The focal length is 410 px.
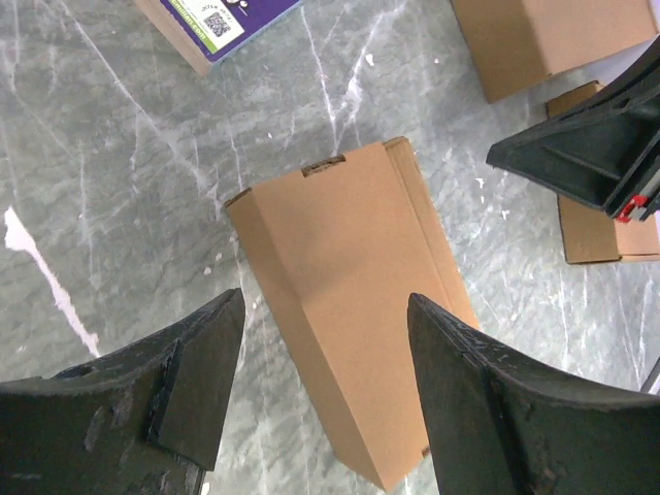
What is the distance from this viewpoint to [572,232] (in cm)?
41.6

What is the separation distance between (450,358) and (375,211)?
14.7 centimetres

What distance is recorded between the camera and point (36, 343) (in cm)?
19.1

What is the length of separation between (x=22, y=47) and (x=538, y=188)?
42.8cm

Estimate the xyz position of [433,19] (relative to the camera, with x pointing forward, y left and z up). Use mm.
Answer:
(361, -94, 208)

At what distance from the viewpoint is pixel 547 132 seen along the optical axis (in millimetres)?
250

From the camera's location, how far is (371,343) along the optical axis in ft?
0.737

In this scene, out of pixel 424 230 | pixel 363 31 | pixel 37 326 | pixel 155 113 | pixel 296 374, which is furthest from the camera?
pixel 363 31

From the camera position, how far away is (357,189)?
0.231 m

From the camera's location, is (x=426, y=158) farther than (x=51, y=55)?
Yes

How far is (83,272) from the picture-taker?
8.02 inches

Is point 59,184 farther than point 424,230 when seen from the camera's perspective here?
No

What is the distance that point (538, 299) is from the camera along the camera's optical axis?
0.392m

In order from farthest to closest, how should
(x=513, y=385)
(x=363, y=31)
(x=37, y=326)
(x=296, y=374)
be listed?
(x=363, y=31) > (x=296, y=374) > (x=37, y=326) > (x=513, y=385)

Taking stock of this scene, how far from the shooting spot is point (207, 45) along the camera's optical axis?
23.0 centimetres

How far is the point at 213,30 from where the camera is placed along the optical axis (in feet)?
0.765

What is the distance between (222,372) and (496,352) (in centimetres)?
7.7

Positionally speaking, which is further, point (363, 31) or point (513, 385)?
point (363, 31)

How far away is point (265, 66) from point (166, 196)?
113mm

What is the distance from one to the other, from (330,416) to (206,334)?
159 mm

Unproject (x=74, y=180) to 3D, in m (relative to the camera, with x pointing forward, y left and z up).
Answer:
(0.206, 0.131, 0.036)

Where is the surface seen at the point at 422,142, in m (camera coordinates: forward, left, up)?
(0.335, -0.078, 0.089)

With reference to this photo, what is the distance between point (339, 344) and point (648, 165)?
7.87 inches
